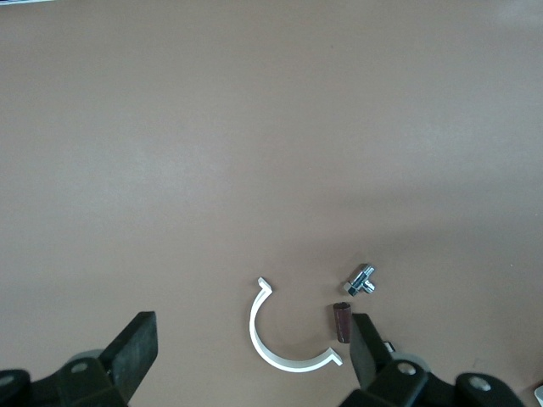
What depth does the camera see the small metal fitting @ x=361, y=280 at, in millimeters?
Looks like 545 mm.
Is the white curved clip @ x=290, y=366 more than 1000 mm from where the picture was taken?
No.
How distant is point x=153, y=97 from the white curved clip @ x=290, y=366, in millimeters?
It comes to 505 mm.
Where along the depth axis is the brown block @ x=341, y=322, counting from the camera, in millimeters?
Maybe 547 mm.
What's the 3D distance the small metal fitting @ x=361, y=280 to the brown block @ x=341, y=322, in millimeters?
Roughly 79 mm in a straight line.
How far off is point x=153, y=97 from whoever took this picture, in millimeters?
Maybe 537 mm.
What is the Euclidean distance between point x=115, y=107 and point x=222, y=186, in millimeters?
They're about 218 mm apart.
